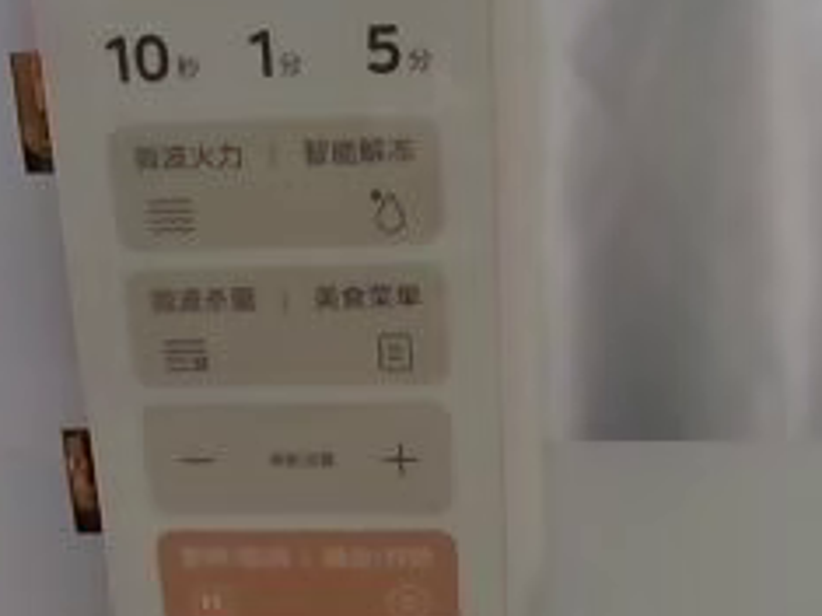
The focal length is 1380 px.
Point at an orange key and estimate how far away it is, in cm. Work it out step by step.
Location: (316, 586)
Endpoints: (162, 582), (456, 582)
Apparent size = 456 - 162 = 294 px
Actual size ~ 5.8 cm
Depth = focal length * actual size / apparent size = 1380 * 5.8 / 294 = 27.2 cm
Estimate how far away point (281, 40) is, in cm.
23.4
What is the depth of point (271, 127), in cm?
23.9
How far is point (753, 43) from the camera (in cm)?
55.6
